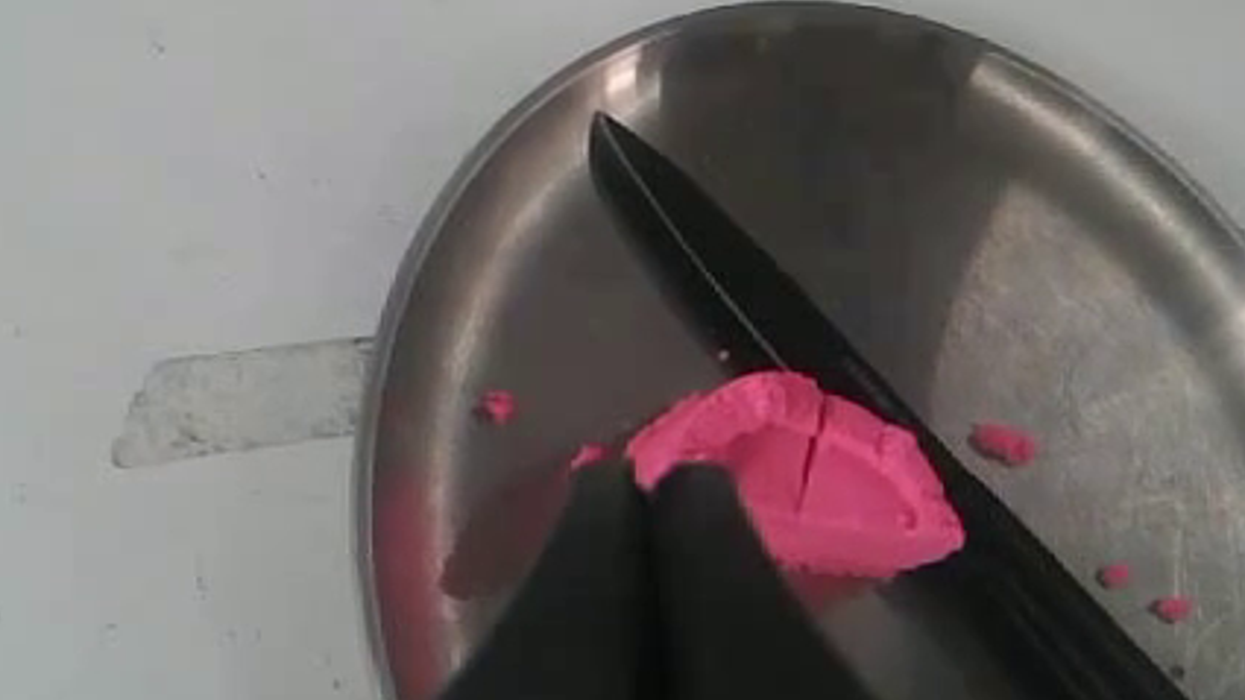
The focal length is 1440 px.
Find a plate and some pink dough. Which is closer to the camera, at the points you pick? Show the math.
Plate: at (1003, 247), depth ≈ 37.0 cm
Pink dough: at (842, 490), depth ≈ 29.0 cm
Compare the depths: 29.0 < 37.0
Answer: pink dough
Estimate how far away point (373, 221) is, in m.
0.312
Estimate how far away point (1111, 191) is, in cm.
38.2
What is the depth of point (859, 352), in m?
0.341
